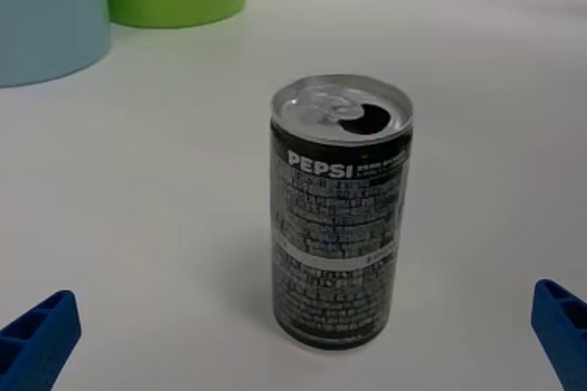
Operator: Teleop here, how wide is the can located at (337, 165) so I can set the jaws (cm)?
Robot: approx. 4.9 cm
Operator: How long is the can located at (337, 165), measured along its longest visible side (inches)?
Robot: approx. 4.4 in
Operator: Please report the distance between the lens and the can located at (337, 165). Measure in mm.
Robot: approx. 206 mm
